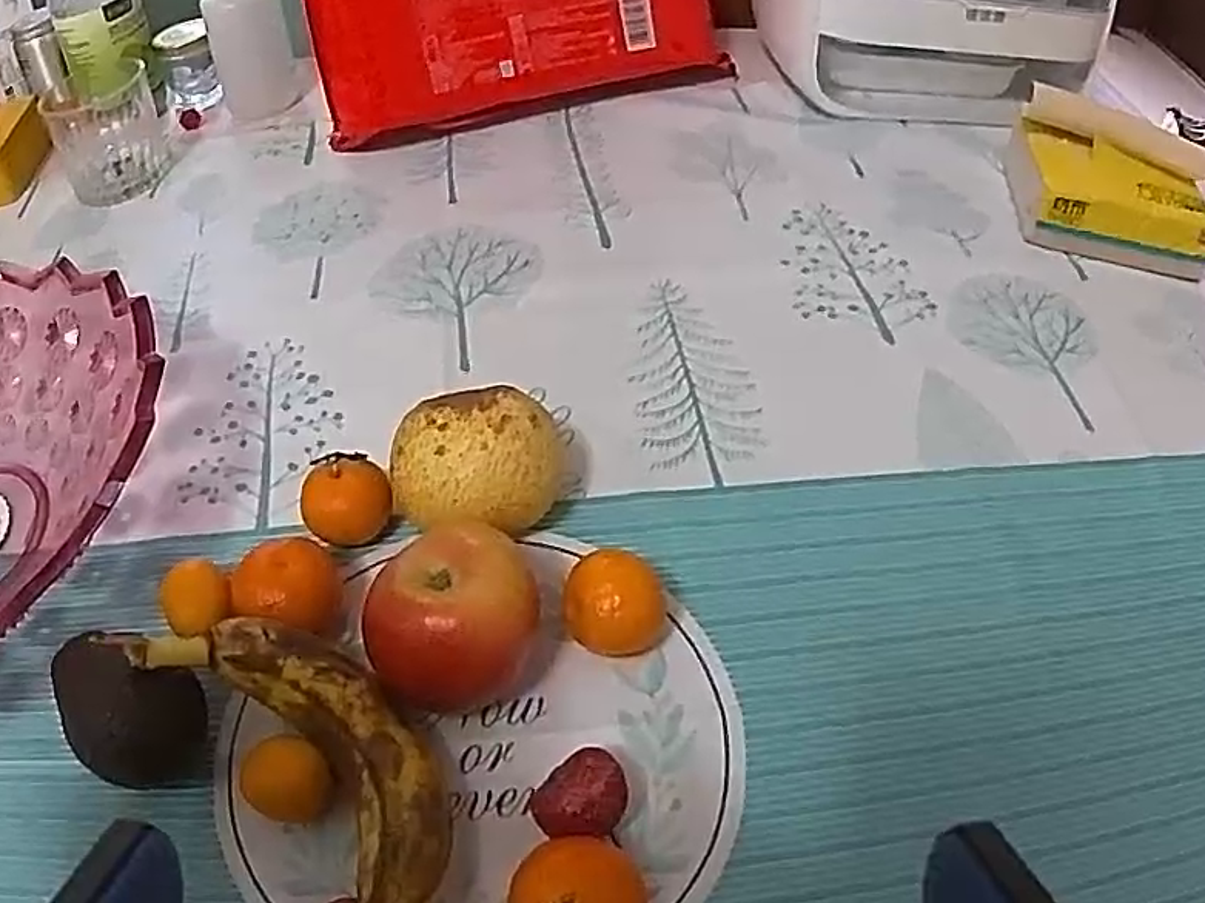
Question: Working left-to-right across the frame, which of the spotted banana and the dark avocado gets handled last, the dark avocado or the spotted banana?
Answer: The spotted banana

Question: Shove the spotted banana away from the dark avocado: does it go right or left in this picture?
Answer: Right

